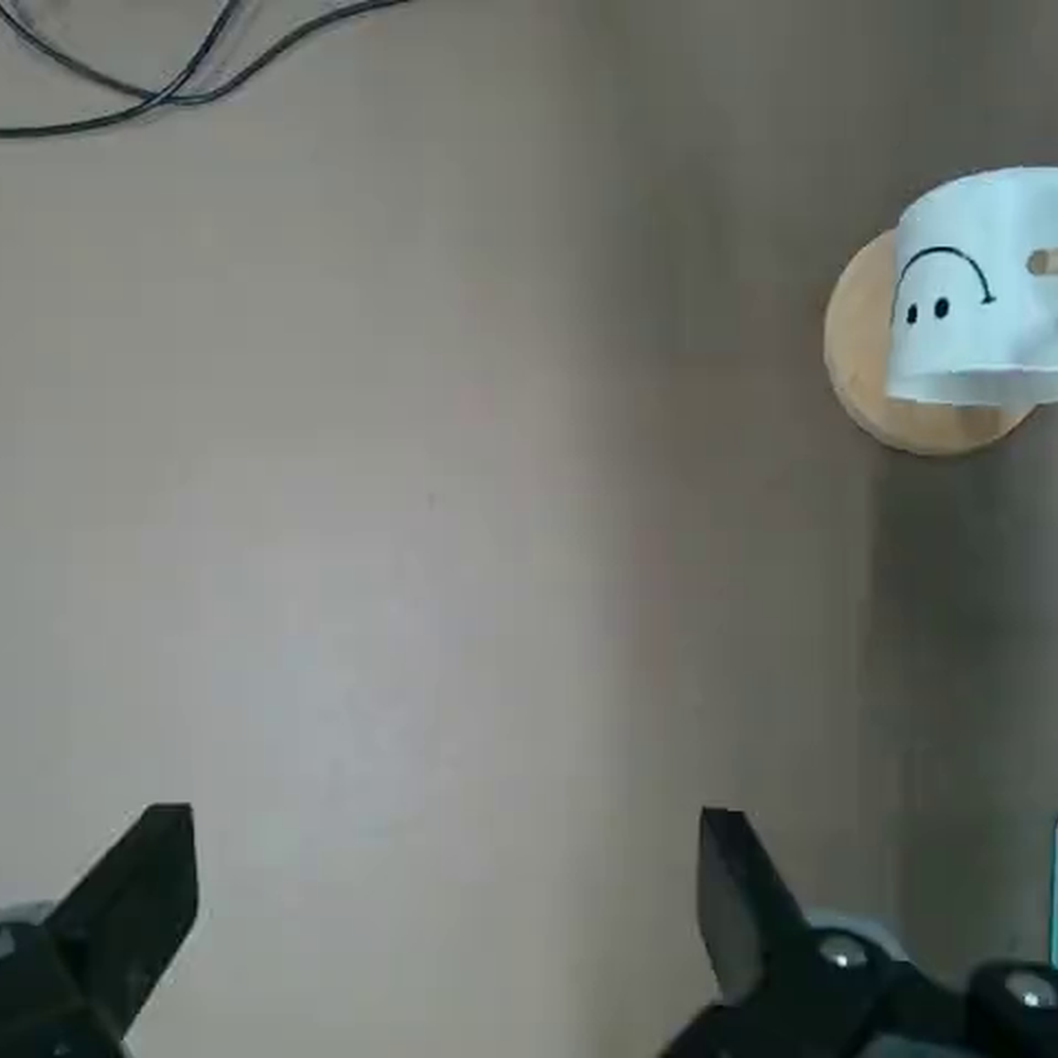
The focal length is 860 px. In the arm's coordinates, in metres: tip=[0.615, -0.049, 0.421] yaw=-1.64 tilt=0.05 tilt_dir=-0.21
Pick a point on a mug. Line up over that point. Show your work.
Mug: at (986, 331)
Where the gripper would land: (491, 571)
Error right in the image ≈ 0.214 m
Error up in the image ≈ 0.123 m
Image right, in the arm's axes = (cos(yaw), sin(yaw)) = (cos(-1.64), sin(-1.64)) = (-0.069, -0.998)
Image up, in the arm's axes = (-sin(yaw), cos(yaw)) = (0.998, -0.069)
Move = error right × image right + error up × image up = 0.214 × (-0.069, -0.998) + 0.123 × (0.998, -0.069) = (0.108, -0.222) m
New position = tip + move = (0.615, -0.049) + (0.108, -0.222) = (0.723, -0.271) m
Length of the move = √(0.108² + (-0.222)²) = 0.247 m
Already lined up (within 0.02 m)? 0.247 ≥ 0.02, so no
